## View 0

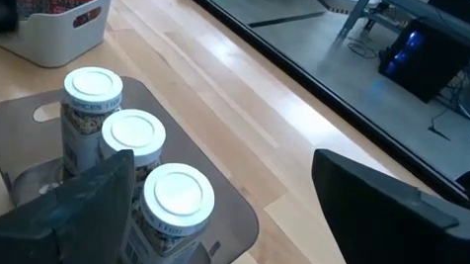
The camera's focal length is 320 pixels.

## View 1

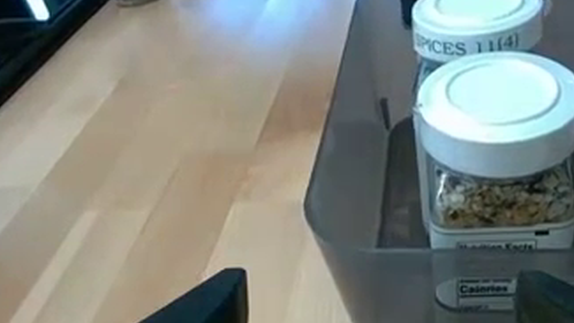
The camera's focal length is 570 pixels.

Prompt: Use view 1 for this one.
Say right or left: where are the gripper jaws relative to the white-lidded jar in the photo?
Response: left

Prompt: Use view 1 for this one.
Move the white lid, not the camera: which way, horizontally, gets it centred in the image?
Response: left

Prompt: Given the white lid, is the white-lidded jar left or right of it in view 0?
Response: left

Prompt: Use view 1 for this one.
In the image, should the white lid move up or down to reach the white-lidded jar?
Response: up

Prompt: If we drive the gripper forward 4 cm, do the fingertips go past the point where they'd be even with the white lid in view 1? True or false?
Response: false

